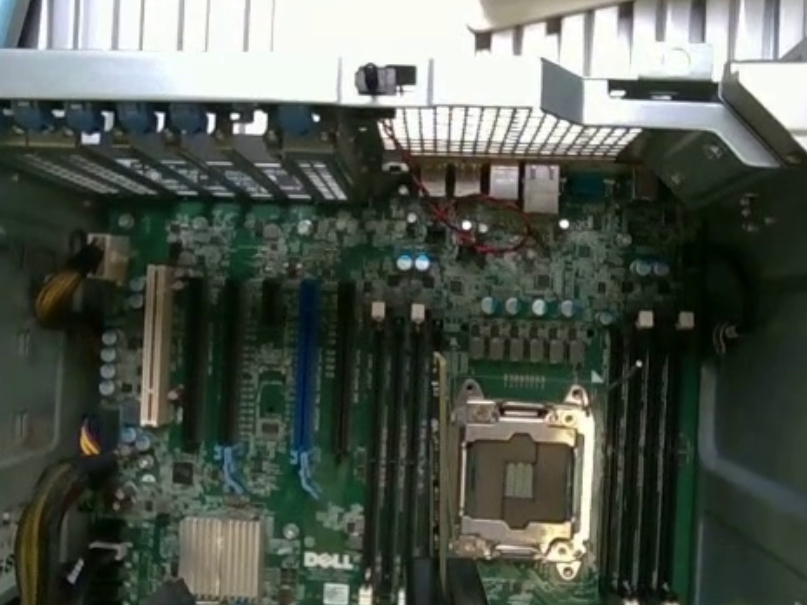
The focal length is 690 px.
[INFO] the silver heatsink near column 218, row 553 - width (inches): 1.8
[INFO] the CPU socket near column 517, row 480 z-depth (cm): 36.3
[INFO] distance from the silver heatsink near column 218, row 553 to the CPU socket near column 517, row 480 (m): 0.166
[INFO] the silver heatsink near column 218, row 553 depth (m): 0.368
